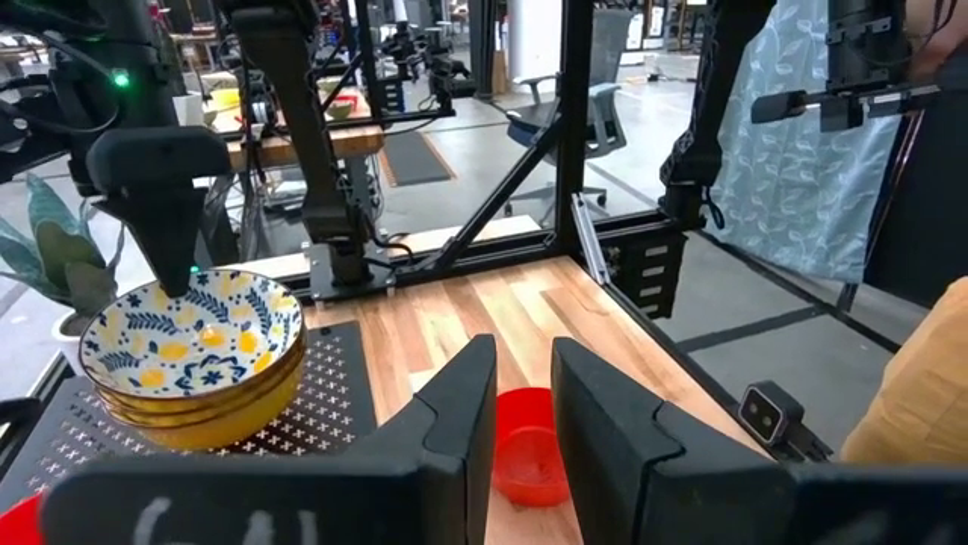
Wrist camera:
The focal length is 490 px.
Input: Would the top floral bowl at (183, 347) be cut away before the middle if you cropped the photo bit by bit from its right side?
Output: No.
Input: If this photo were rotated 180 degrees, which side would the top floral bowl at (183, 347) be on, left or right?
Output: Right.
